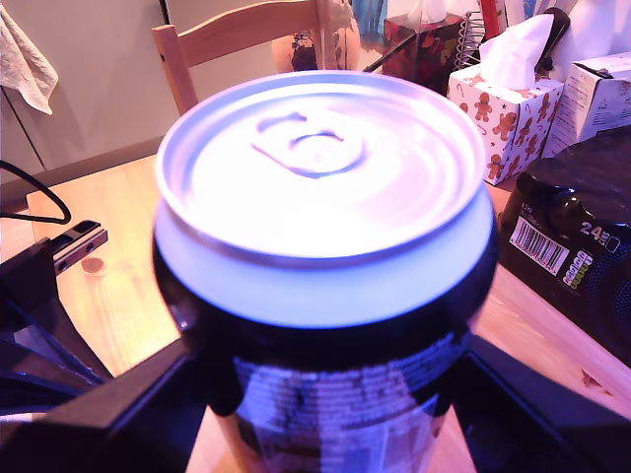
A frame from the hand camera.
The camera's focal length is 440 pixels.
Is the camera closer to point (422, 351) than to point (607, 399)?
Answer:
yes
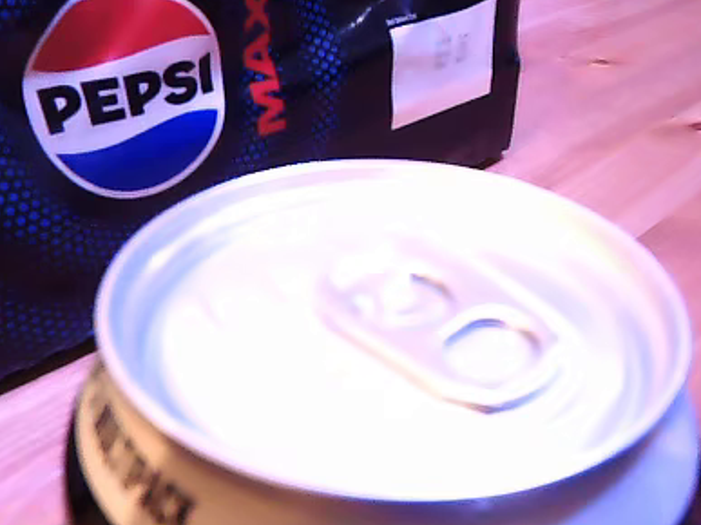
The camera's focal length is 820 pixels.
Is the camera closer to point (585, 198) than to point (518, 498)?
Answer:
no
